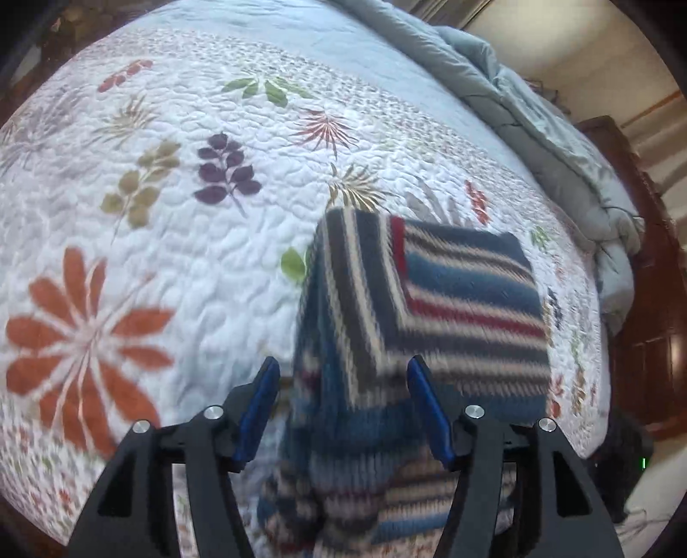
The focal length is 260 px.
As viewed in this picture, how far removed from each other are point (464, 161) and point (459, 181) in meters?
0.088

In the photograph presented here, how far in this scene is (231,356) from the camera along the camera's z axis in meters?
0.165

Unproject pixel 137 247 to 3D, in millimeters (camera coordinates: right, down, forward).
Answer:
(-152, -33, 148)

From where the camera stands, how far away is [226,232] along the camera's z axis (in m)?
0.190

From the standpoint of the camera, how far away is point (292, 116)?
26.6cm

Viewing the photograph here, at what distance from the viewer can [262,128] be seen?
0.238m

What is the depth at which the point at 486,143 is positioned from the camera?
53.9cm

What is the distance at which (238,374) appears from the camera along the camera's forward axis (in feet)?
0.538

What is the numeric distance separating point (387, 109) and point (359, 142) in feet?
0.525

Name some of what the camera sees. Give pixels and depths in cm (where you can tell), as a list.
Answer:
- white floral quilt (172,223): 16.8 cm
- small striped knit sweater (430,318)
- grey duvet (537,129): 52.2 cm

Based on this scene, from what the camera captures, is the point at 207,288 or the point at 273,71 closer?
the point at 207,288

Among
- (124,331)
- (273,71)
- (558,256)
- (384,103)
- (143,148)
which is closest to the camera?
(124,331)

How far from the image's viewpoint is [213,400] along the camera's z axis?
5.90 inches

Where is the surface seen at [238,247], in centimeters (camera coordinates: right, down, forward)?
(-8.1, -3.4, 19.1)

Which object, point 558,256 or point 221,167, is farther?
point 558,256

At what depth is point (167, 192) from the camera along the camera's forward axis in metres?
0.171

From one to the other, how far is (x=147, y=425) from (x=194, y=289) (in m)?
0.124

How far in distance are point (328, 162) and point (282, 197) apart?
80mm
